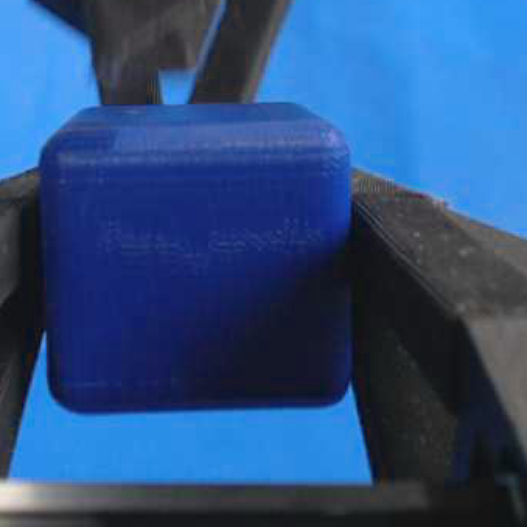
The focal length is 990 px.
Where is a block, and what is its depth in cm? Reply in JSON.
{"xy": [196, 255], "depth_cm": 14.0}
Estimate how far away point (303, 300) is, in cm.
14.0
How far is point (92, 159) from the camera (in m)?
0.139
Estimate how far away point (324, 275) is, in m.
0.139
